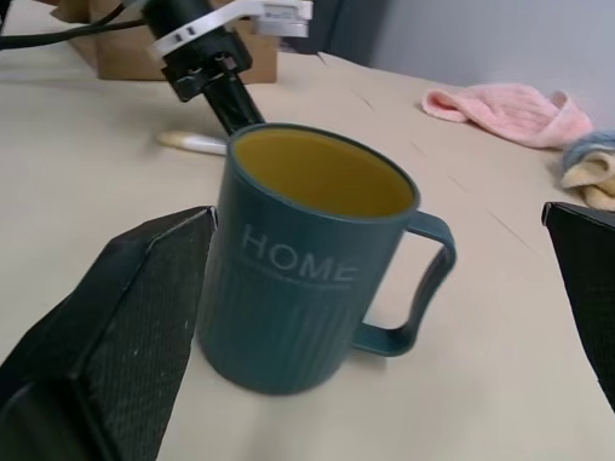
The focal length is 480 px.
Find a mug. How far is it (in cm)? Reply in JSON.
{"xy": [289, 266], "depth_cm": 16.9}
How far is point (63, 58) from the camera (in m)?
0.457
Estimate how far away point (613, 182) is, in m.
0.547
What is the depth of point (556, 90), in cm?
83.0
